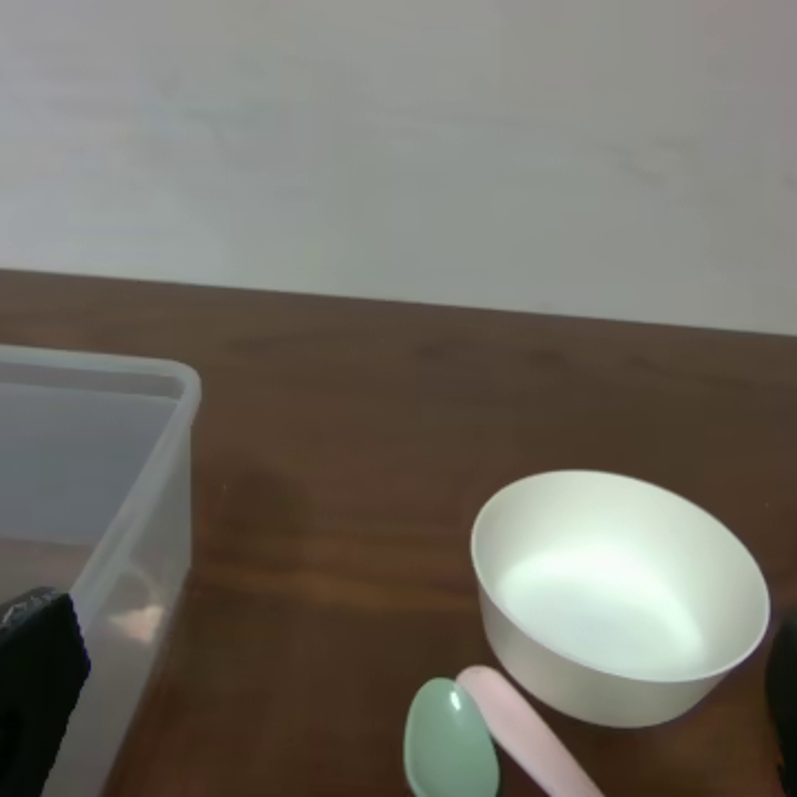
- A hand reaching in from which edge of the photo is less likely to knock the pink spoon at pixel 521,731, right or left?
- Left.
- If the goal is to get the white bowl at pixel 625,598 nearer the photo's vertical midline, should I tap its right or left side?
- Right.
